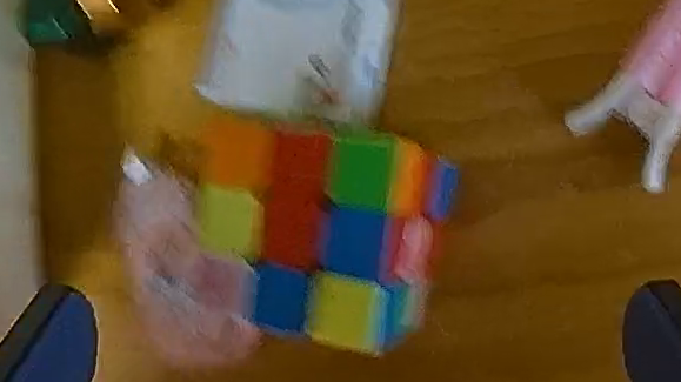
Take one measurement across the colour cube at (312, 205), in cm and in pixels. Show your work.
Actual size ~ 5.5 cm
Edge pixels: (286, 337), (327, 130)
Apparent size = sqrt((327 - 286)**2 + (337 - 130)**2) = 211 px
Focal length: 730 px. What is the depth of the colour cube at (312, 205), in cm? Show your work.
Distance from the camera = focal length * actual size / apparent size = 730 * 5.5 / 211 = 19.0 cm
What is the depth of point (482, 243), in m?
0.22
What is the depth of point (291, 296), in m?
0.18
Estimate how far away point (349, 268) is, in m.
0.18
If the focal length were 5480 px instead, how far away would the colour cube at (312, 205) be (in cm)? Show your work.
Distance from the camera = focal length * actual size / apparent size = 5480 * 5.5 / 211 = 142.8 cm
